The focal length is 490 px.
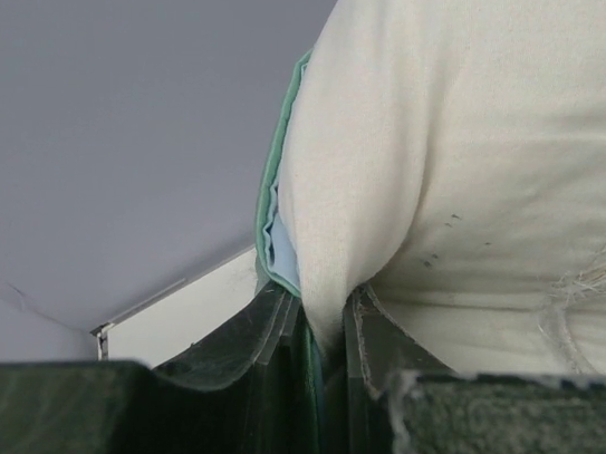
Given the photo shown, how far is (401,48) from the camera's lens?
11.3 centimetres

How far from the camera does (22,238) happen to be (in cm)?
69.6

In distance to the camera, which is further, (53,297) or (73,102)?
(53,297)

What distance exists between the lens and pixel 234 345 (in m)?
0.087

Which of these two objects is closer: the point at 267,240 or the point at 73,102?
the point at 267,240

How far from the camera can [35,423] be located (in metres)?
0.033

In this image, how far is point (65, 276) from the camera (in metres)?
0.779

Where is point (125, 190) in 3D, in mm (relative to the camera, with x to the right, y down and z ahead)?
(-239, -50, 676)

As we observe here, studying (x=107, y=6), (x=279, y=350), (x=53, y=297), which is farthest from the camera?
(x=53, y=297)

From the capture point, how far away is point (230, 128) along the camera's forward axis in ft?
2.110

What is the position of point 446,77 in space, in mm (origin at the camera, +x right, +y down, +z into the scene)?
(36, -37, 118)

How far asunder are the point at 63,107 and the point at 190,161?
0.536 feet

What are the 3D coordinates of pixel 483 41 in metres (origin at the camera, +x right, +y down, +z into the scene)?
(0.046, -0.048, 0.120)

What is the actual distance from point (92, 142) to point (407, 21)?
1.858 feet

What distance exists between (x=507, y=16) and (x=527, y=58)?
0.012 metres

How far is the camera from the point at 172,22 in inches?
20.38

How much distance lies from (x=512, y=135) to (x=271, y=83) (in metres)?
0.515

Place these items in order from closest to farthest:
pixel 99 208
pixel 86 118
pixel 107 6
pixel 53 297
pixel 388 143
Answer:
pixel 388 143, pixel 107 6, pixel 86 118, pixel 99 208, pixel 53 297

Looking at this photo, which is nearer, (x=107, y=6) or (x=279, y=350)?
(x=279, y=350)

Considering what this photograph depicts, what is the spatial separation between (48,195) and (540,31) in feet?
2.155

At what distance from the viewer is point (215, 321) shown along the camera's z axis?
31.12 inches

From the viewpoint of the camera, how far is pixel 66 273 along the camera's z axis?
2.550ft
